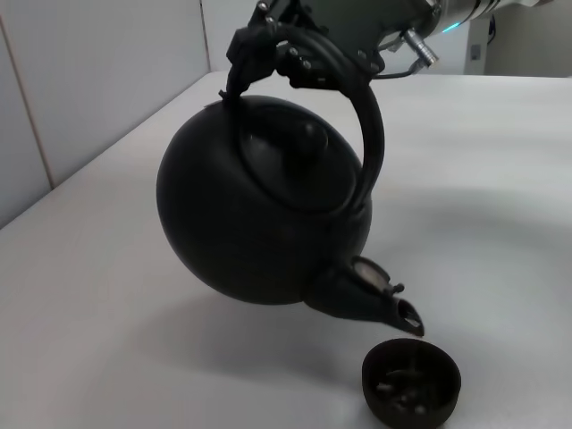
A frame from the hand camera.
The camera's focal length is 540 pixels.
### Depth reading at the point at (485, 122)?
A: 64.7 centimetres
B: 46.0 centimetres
A

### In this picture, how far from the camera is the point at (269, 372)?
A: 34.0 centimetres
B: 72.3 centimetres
A

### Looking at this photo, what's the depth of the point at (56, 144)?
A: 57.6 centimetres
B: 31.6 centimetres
A

